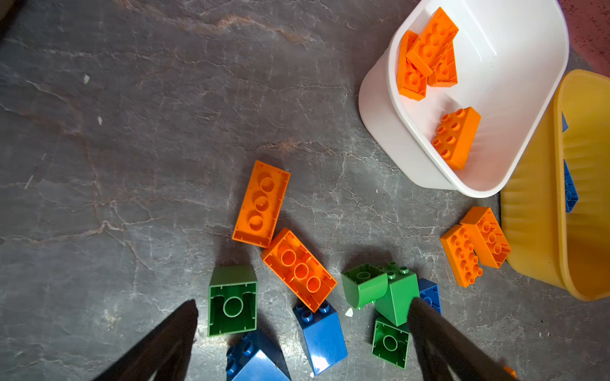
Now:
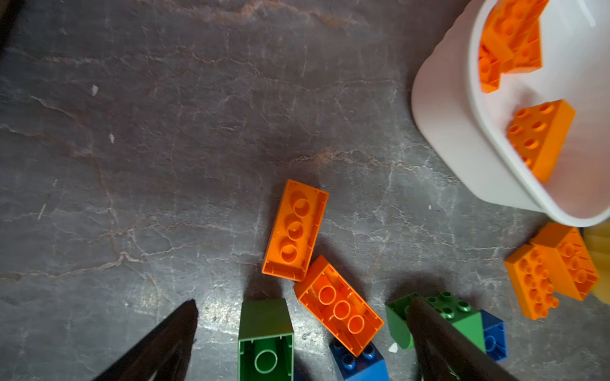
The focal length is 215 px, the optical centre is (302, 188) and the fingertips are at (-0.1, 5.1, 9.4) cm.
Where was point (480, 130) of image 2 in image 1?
[405, 127]
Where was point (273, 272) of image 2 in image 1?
[241, 239]
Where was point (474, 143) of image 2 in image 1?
[403, 137]
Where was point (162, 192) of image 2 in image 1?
[144, 169]
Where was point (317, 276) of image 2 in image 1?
[279, 241]
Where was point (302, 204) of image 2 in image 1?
[268, 182]
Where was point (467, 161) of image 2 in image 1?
[400, 150]
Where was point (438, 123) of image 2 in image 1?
[377, 122]
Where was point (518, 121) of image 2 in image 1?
[443, 123]
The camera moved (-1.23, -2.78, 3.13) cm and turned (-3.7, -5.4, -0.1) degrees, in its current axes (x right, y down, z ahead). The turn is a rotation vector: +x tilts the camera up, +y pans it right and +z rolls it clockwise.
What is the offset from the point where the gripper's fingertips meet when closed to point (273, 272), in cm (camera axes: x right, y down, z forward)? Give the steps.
Same point in image 1: (241, 239)
Lens distortion: small
Without the rotation = (241, 239) rotated by (3.7, 5.4, 0.1) degrees = (263, 224)
Parallax in y = 224 - 272 = -48 px
Pixels from centre = 224 - 188 = 36 px
Depth = (focal length · move down - pixels from centre · move ahead) / parallax = (215 · (-2.78) - 36 · 3.13) / (-48) = (-597.7 - 112.68) / (-48) = -710.38 / (-48) = 14.8 cm
Right of the camera ≈ -2.0 cm
Down from the camera ≈ 5.4 cm
From the fingertips = (right, down, depth) - fingertips = (-2.0, 5.4, 14.8) - (-0.1, 5.1, 9.4) = (-1.9, 0.3, 5.4) cm
Would the fingertips close on that exact spot? no
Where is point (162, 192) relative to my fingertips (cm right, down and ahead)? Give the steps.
Same point in image 1: (144, 169)
Lens distortion: small
Without the rotation = (144, 169) rotated by (3.7, 5.4, 0.1) degrees = (172, 156)
Parallax in y = 156 - 192 = -36 px
Pixels from centre = 156 - 188 = -32 px
Depth = (focal length · move down - pixels from centre · move ahead) / parallax = (215 · (-2.78) - (-32) · 3.13) / (-36) = (-597.7 - (-100.16)) / (-36) = -497.54 / (-36) = 13.8 cm
Right of the camera = (x - centre x) · depth / focal length = (162 - 302) · 13.8 / 215 = -9.0 cm
Down from the camera = (y - centre y) · depth / focal length = (192 - 188) · 13.8 / 215 = 0.3 cm
From the fingertips = (right, down, depth) - fingertips = (-9.0, 0.3, 13.8) - (-0.1, 5.1, 9.4) = (-8.9, -4.8, 4.4) cm
Would the fingertips close on that exact spot? no
